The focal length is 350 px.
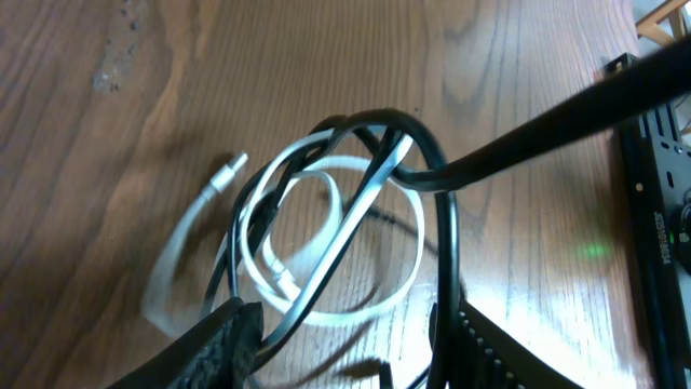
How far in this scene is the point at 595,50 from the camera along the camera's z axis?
388 millimetres

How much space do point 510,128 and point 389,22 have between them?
0.457ft

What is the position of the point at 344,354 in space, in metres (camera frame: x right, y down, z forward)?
(-0.002, 0.094, 0.206)

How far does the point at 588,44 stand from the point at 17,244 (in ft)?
1.709

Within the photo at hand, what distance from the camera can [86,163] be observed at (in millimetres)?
192

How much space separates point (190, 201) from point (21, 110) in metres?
0.101

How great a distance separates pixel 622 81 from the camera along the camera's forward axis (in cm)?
4.0

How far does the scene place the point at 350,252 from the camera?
0.742 ft

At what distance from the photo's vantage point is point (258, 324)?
0.286 ft

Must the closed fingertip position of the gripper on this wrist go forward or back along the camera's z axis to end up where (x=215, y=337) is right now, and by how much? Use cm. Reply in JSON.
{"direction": "back", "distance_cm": 2.6}

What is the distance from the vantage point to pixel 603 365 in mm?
265

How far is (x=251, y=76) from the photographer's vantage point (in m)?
0.240

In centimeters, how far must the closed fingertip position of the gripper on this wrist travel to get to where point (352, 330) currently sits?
12.6

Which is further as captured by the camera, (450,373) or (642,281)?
(642,281)

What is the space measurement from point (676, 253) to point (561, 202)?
98 millimetres

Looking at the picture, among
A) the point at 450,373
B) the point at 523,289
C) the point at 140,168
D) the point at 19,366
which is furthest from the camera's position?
the point at 523,289

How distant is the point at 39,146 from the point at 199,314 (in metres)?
0.125

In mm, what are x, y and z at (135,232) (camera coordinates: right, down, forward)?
(-116, 21, 190)

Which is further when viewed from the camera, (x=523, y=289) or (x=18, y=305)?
(x=523, y=289)

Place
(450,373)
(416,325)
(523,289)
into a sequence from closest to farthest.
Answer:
(450,373) → (416,325) → (523,289)

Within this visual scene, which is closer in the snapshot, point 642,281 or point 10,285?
point 10,285

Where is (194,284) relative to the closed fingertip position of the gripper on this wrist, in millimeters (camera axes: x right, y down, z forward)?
(-83, 16, 97)

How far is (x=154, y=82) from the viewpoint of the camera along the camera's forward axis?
0.713ft

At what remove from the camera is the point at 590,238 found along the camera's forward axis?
301mm

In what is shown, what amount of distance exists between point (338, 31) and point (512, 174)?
0.184m

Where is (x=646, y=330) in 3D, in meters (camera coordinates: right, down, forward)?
(0.249, 0.113, 0.290)

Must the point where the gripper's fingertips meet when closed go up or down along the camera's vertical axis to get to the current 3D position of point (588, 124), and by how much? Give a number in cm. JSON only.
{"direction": "up", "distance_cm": 4.3}
